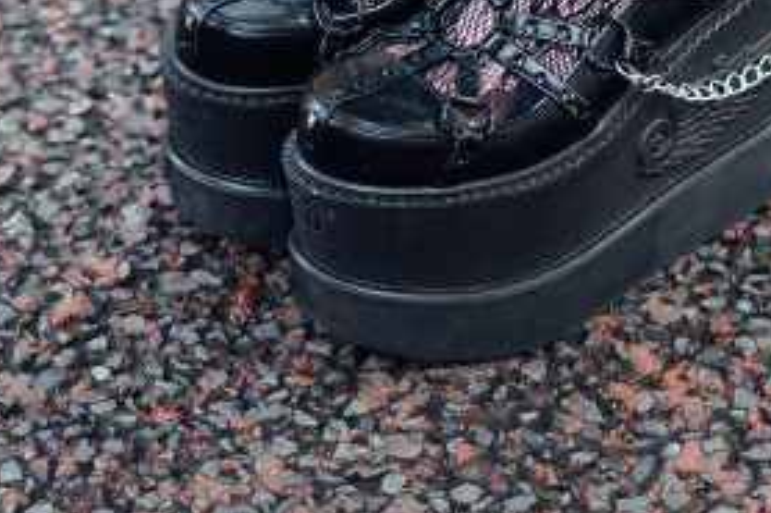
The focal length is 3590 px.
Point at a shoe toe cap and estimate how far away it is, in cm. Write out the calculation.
Location: (375, 123)
Opposite edges: (303, 103), (456, 142)
Apparent size = sqrt((456 - 303)^2 + (142 - 103)^2) = 158 px
Real size: about 7.1 cm
Distance = focal length * real size / apparent size = 3590 * 7.1 / 158 = 161.3 cm
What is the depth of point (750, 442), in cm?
161.7
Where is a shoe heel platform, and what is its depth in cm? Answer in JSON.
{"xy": [567, 201], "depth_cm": 163.6}
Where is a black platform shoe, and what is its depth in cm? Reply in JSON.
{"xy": [578, 137], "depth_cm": 163.3}
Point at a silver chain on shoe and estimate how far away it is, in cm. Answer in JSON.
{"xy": [730, 79], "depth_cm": 168.9}
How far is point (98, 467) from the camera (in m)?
1.607
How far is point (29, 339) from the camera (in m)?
1.676
